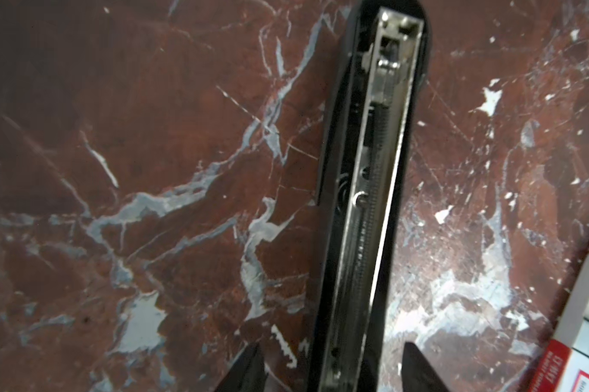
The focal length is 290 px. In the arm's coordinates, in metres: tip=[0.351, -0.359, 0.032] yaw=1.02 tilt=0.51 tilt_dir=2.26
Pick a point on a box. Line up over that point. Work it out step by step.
Box: pixel (581, 388)
Spot straight below the gripper: (329, 362)
Offset right in the image: about 0.110 m
Offset up in the image: about -0.026 m
Image right, in the arm's axes = (cos(yaw), sin(yaw)) = (cos(1.02), sin(1.02)) = (0.523, 0.852)
Image up, in the arm's axes = (-sin(yaw), cos(yaw)) = (-0.852, 0.523)
Move = offset right * image right + offset up * image up = 0.110 * (0.523, 0.852) + (-0.026) * (-0.852, 0.523) = (0.080, 0.080) m
Target = tip + move = (0.351, -0.359) + (0.080, 0.080) = (0.431, -0.279) m
Distance to move = sqrt(0.080^2 + 0.080^2) = 0.113 m
Lined up before the move (within 0.02 m)? 0.113 >= 0.02, so no
